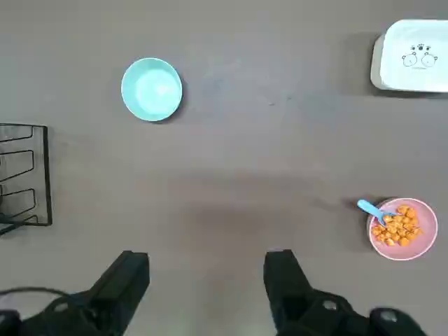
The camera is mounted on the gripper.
(1) camera to the blue spoon at [371, 211] distance pls
In cm, please. A rough figure will do. Answer in JSON.
Solution: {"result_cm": 52}
(2) Would you mind estimating how wide the green bowl at [152, 88] is (cm)? A rough figure will do. Answer in JSON.
Solution: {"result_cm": 12}
